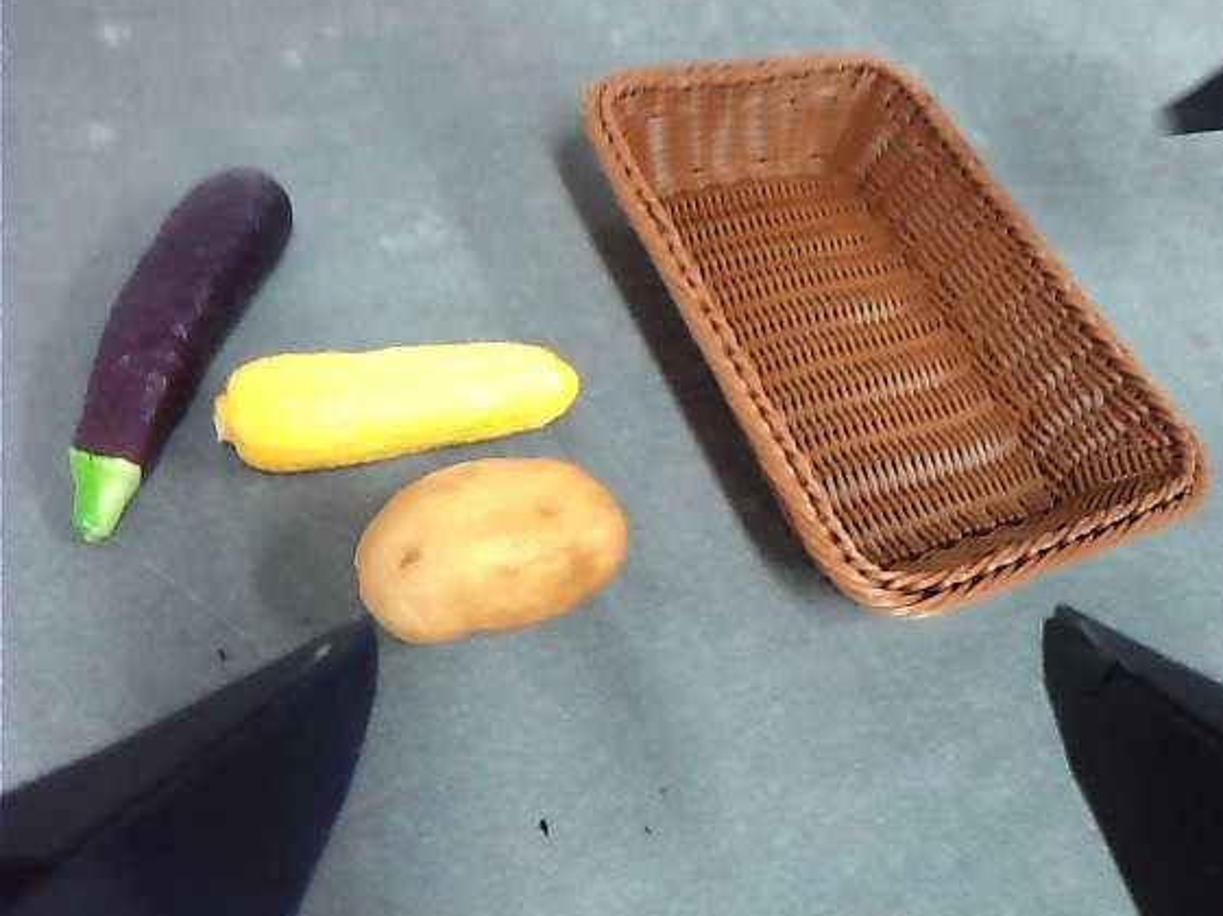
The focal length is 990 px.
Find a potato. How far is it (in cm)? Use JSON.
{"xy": [491, 548], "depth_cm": 32.7}
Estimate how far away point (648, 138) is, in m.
0.484
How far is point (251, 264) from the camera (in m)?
0.400
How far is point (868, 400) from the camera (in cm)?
46.8
